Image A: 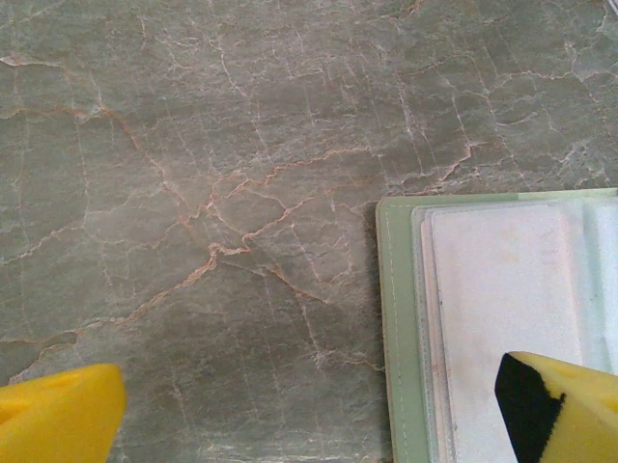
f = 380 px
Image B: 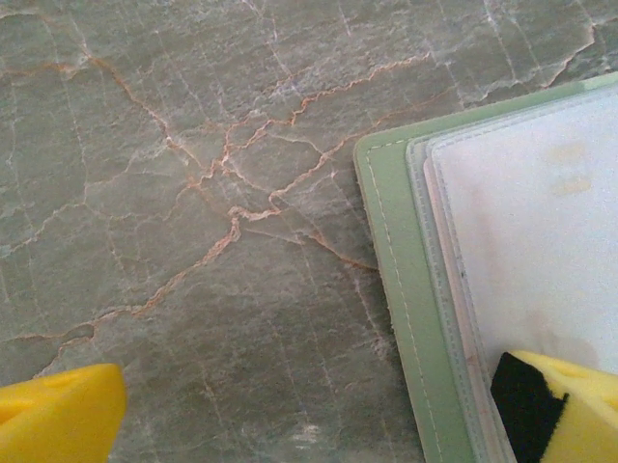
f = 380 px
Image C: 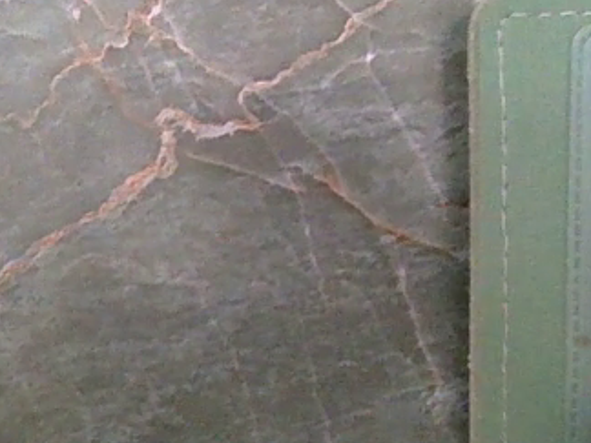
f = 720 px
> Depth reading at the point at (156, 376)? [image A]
About 13.0cm.
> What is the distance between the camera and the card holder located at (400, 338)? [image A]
About 14.0cm.
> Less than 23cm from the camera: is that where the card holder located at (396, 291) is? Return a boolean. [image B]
True
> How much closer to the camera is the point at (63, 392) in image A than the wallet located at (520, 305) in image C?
2.8cm.
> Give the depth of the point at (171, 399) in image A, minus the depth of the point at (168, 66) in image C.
3.1cm.
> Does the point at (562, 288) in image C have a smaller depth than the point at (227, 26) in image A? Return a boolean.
True
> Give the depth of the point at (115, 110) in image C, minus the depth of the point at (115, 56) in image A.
-3.8cm.
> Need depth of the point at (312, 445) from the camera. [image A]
About 13.4cm.
